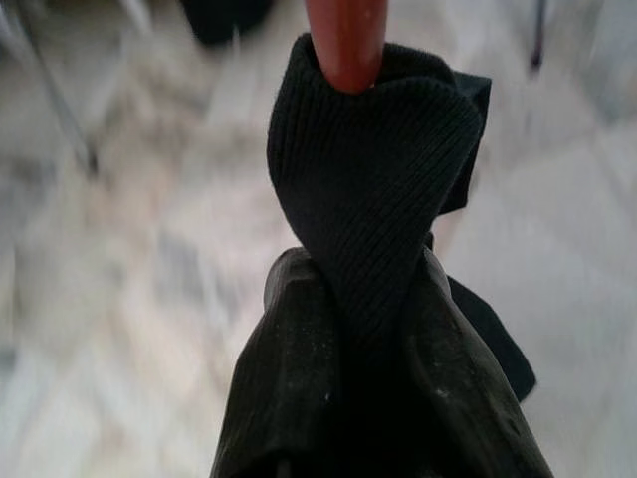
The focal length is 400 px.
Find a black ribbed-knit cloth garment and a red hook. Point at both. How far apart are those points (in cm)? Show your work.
Black ribbed-knit cloth garment: at (365, 166), depth ~ 6.6 cm
Red hook: at (350, 60), depth ~ 5.9 cm
Offset in the image plane ~ 1.5 cm
Depth offset = 6.6 - 5.9 = 0.7 cm
Total distance = sqrt(offset in the image plane**2 + depth offset**2) = sqrt(1.5**2 + 0.7**2) = 1.7 cm
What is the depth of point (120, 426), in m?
0.754
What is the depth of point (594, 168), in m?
0.799
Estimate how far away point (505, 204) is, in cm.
79.2
